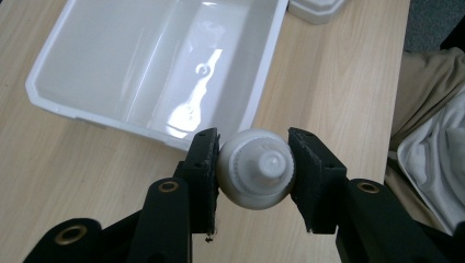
<question>For a 2 in opening, is the ridged cap narrow enough?</question>
<answer>yes</answer>
<question>Which is closer to where the photo was taken from, the empty bin or the ridged cap? Reply in plain English.</question>
<answer>In the comparison between the empty bin and the ridged cap, the closer to the camera is the ridged cap.</answer>
